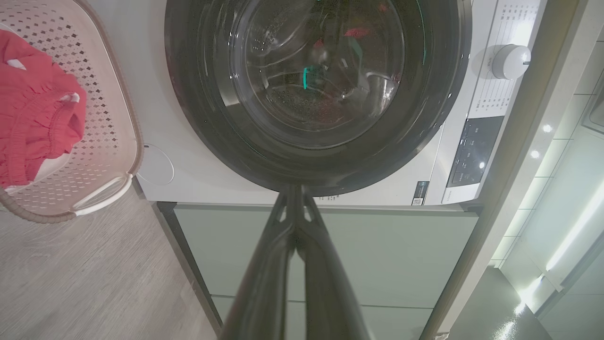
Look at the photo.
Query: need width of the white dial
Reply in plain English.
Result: Side to side, the width of the white dial is about 2.3 inches.
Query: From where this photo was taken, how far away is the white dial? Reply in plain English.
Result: From the lens, the white dial is about 14.8 inches away.
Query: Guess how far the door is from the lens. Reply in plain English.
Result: Along the camera's viewing axis, the door is 16.1 inches out.
